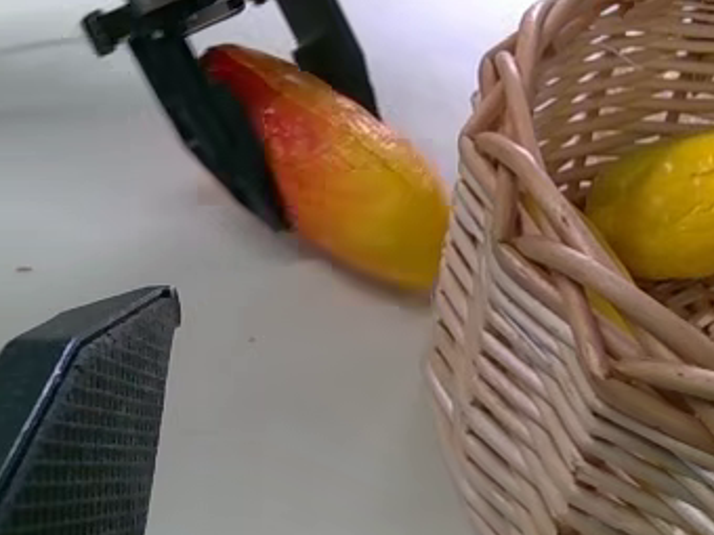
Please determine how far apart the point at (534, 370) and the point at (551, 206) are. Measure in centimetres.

3.3 cm

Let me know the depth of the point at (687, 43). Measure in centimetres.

24.7 cm

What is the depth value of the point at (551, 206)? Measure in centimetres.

15.1 cm

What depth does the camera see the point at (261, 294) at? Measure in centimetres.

25.6 cm

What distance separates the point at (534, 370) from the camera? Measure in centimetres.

16.0 cm

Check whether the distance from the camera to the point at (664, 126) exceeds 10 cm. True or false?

true

